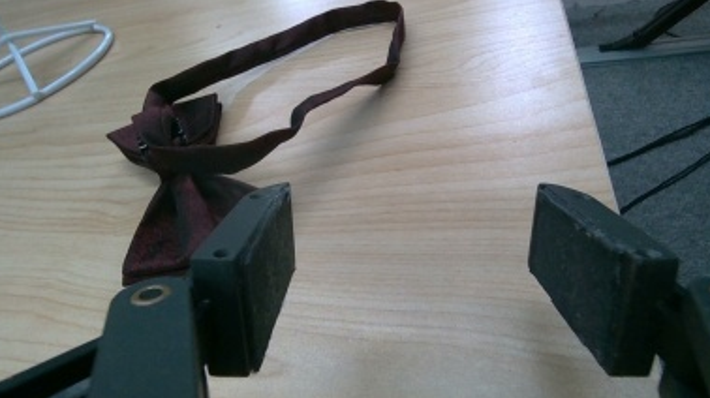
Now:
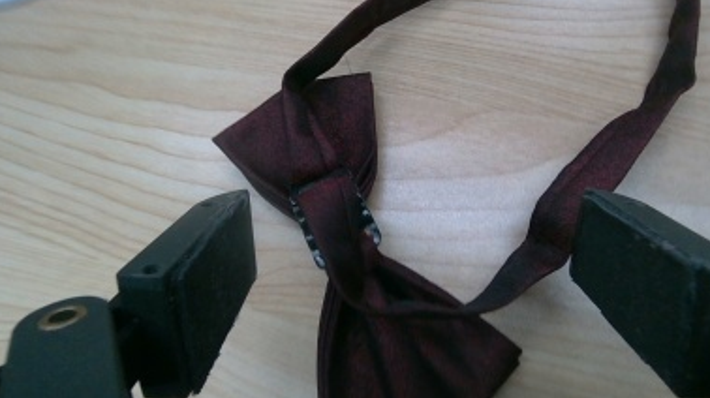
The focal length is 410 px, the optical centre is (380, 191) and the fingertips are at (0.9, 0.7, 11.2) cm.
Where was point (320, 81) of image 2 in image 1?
[184, 102]
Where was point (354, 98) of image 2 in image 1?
[203, 106]
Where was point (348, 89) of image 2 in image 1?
[202, 103]
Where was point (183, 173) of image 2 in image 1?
[90, 175]
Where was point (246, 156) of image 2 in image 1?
[129, 146]
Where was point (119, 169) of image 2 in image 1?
[45, 183]
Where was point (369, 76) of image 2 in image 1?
[215, 95]
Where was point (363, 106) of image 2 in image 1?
[208, 108]
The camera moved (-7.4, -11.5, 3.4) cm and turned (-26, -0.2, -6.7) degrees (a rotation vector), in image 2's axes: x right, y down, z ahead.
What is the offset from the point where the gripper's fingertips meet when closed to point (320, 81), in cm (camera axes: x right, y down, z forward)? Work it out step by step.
Match in image 1: (184, 102)
Lens distortion: small
Without the rotation = (184, 102) rotated by (26, 0.2, 6.7) degrees = (162, -163)
Parallax in y = -163 − 81 = -244 px
Pixels from centre = -163 − 191 = -354 px
Depth = (focal length × move down − pixels from centre × move ahead) ÷ parallax = (410 × (-11.5) − (-354) × 3.4) ÷ (-244) = (-4715 − (-1203.6)) ÷ (-244) = -3511.4 ÷ (-244) = 14.4 cm
Right of the camera = (x − centre x) × depth ÷ focal length = (320 − 380) × 14.4 ÷ 410 = -2.1 cm
Down from the camera = (y − centre y) × depth ÷ focal length = (81 − 191) × 14.4 ÷ 410 = -3.9 cm
Offset = (right, down, depth) − fingertips = (-2.1, -3.9, 14.4) − (0.9, 0.7, 11.2) = (-3.0, -4.6, 3.2) cm
If I closed now, would that point be between the fingertips? no
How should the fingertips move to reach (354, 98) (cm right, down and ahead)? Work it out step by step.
Match in image 1: (203, 106)
Lens distortion: small
Without the rotation = (203, 106) rotated by (26, 0.2, 6.7) degrees = (187, -154)
Parallax in y = -154 − 98 = -252 px
Pixels from centre = -154 − 191 = -345 px
Depth = (focal length × move down − pixels from centre × move ahead) ÷ parallax = (410 × (-11.5) − (-345) × 3.4) ÷ (-252) = (-4715 − (-1173)) ÷ (-252) = -3542 ÷ (-252) = 14.1 cm
Right of the camera = (x − centre x) × depth ÷ focal length = (354 − 380) × 14.1 ÷ 410 = -0.9 cm
Down from the camera = (y − centre y) × depth ÷ focal length = (98 − 191) × 14.1 ÷ 410 = -3.2 cm
Offset = (right, down, depth) − fingertips = (-0.9, -3.2, 14.1) − (0.9, 0.7, 11.2) = (-1.8, -3.9, 2.9) cm
If I closed now, would that point be between the fingertips? no
